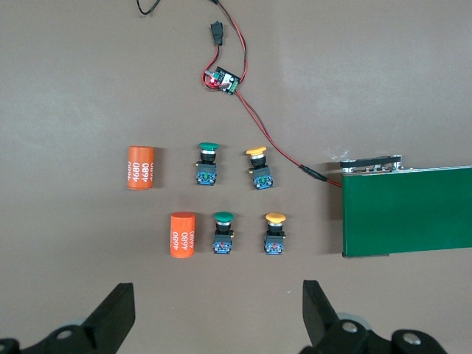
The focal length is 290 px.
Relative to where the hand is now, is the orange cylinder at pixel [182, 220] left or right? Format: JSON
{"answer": "left"}
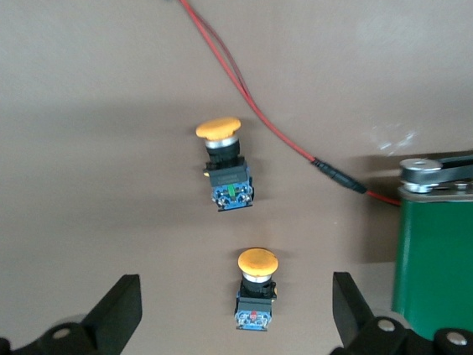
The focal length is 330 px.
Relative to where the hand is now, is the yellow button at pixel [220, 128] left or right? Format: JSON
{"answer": "left"}
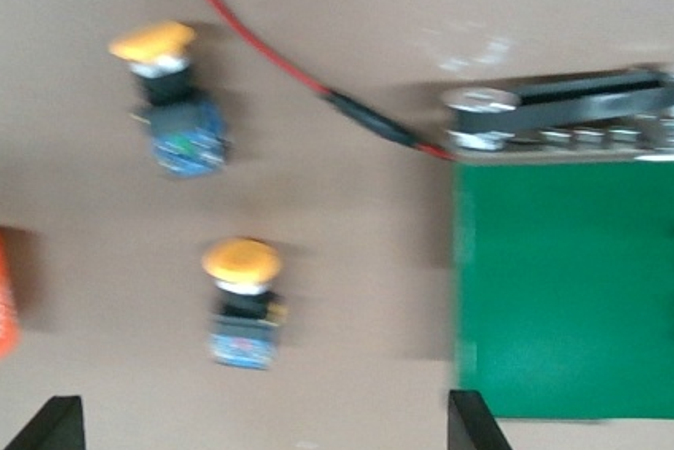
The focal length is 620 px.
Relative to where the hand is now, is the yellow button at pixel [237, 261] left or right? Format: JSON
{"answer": "left"}
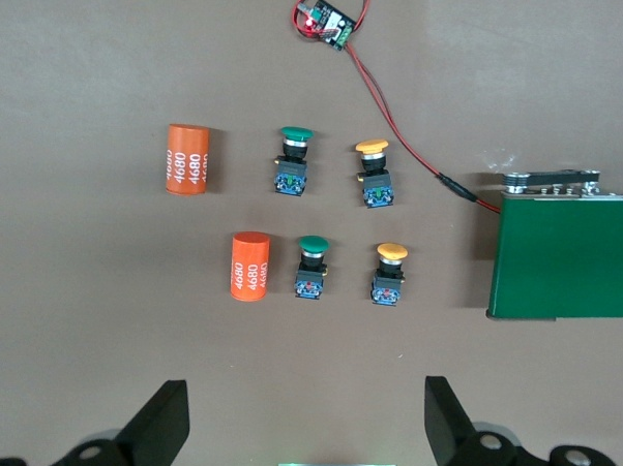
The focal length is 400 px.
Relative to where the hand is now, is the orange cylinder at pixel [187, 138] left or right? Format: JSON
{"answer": "left"}
